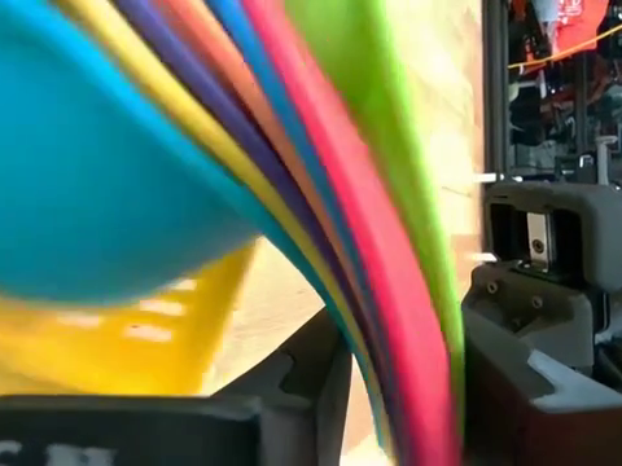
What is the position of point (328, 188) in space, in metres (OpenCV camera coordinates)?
(0.003, -0.007, 0.069)

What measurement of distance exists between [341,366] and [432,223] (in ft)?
0.103

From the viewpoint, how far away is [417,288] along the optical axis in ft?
0.235

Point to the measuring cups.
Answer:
(90, 168)

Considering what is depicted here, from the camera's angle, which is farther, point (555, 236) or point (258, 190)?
point (555, 236)

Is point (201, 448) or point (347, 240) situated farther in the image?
point (347, 240)

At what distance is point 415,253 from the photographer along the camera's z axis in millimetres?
72

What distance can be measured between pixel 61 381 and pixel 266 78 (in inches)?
4.96

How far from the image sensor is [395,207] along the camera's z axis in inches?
2.80

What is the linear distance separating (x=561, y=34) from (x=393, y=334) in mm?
2696

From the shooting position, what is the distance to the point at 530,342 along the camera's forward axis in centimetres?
15.2

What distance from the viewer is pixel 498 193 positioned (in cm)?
18.6

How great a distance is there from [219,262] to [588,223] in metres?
0.148

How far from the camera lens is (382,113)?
6.8 cm

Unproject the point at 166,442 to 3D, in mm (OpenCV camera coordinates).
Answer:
(-12, 18, 37)

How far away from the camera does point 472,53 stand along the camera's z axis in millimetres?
514

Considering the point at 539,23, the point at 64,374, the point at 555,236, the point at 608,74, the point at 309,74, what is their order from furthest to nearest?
the point at 608,74 > the point at 539,23 > the point at 555,236 > the point at 64,374 > the point at 309,74

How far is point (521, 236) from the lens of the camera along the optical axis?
0.184m
